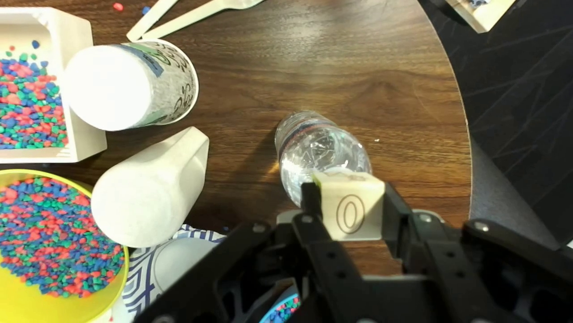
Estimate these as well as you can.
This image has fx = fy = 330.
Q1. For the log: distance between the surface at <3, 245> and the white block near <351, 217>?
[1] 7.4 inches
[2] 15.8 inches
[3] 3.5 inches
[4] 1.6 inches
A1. 2

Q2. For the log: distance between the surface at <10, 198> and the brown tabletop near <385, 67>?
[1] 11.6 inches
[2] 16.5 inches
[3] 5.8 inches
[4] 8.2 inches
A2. 2

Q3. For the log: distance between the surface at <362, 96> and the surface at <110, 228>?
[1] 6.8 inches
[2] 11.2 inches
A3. 2

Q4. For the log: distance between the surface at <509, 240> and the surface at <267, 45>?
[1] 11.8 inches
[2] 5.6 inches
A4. 1

